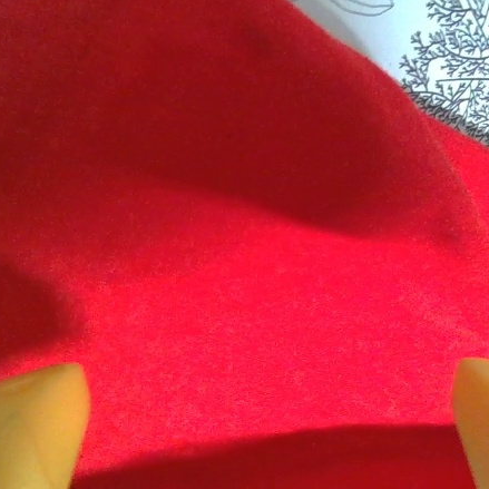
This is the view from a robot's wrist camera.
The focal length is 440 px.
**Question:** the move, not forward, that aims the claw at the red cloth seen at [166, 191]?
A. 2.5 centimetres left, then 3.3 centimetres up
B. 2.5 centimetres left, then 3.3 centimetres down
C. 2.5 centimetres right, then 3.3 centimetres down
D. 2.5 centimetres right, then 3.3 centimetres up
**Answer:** A.

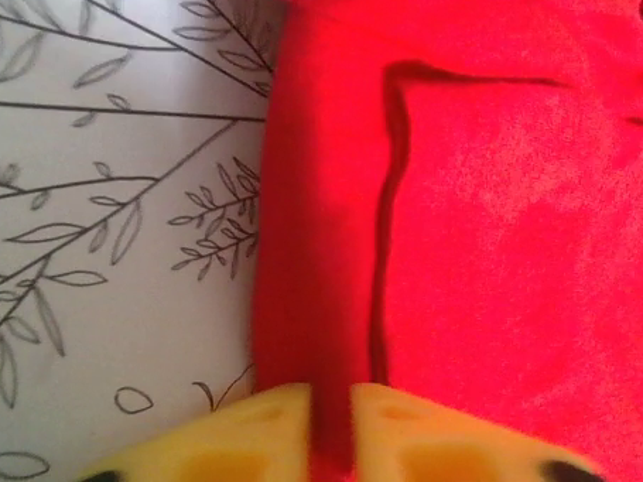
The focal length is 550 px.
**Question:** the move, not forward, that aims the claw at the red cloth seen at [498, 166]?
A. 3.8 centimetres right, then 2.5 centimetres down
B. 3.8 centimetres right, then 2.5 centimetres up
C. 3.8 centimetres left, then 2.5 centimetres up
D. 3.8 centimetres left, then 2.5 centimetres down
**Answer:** B.

